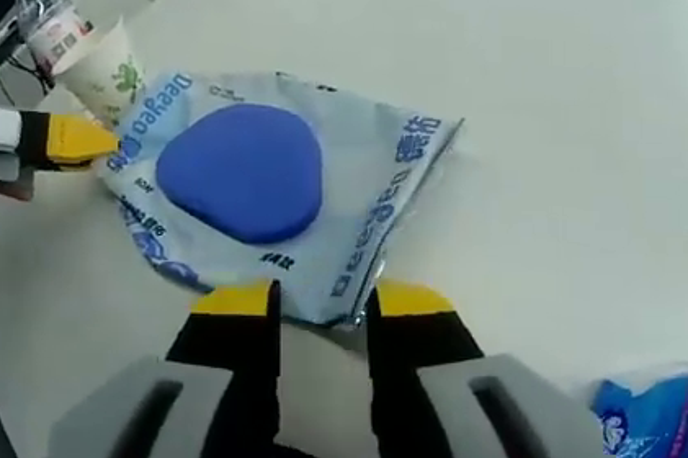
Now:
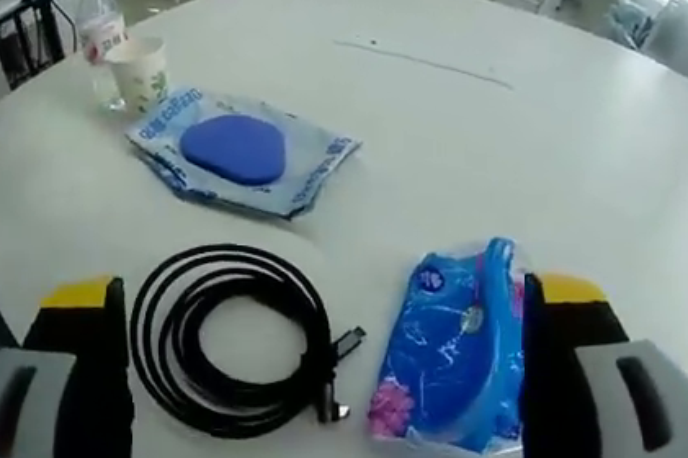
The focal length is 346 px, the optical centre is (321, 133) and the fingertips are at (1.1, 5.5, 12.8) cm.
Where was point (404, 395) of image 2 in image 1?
out of view
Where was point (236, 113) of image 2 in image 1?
[238, 102]
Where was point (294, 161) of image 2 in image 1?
[338, 182]
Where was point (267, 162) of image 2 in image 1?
[289, 193]
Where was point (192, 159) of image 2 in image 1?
[173, 199]
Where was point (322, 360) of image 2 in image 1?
out of view
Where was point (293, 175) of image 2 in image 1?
[337, 214]
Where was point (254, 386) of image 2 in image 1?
out of view
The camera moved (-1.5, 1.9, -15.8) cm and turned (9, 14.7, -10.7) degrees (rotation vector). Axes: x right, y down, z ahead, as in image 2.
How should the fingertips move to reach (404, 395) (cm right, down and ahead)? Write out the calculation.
Same point in image 1: out of view, so can't triangulate
Depth ≈ 14.2 cm
Right of the camera ≈ 4.4 cm
Down from the camera ≈ 14.0 cm
Offset = (right, down, depth) - fingertips = (4.4, 14.0, 14.2) - (1.1, 5.5, 12.8) = (3.3, 8.5, 1.4) cm
Between the fingers? no
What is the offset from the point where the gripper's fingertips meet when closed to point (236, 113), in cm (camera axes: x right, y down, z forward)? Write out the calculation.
Same point in image 1: (238, 102)
Lens distortion: small
With the camera's turn undone = (238, 102) rotated by (-9, -14.7, 10.7) degrees = (140, 131)
Shift in x = 140 - 236 = -96 px
Pixels from centre = 140 - 321 = -181 px
Depth = (focal length · move right - pixels from centre · move ahead) / shift = (346 · (-1.5) - (-181) · (-15.8)) / (-96) = (-519 - 2859.8) / (-96) = -3378.8 / (-96) = 35.2 cm
Right of the camera ≈ -8.9 cm
Down from the camera ≈ -2.1 cm
Offset = (right, down, depth) - fingertips = (-8.9, -2.1, 35.2) - (1.1, 5.5, 12.8) = (-10.0, -7.6, 22.4) cm
Between the fingers? no
